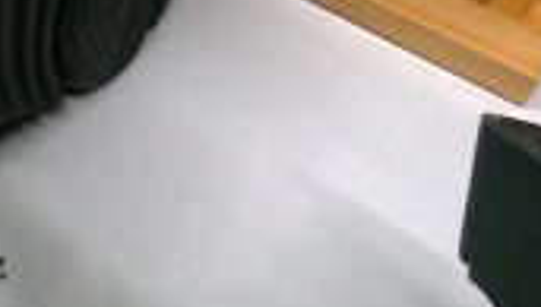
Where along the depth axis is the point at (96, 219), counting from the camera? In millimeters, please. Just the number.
142
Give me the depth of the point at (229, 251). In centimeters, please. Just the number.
14.4
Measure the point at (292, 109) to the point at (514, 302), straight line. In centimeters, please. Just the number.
8.6
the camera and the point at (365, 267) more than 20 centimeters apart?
No.
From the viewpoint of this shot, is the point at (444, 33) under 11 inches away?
Yes.
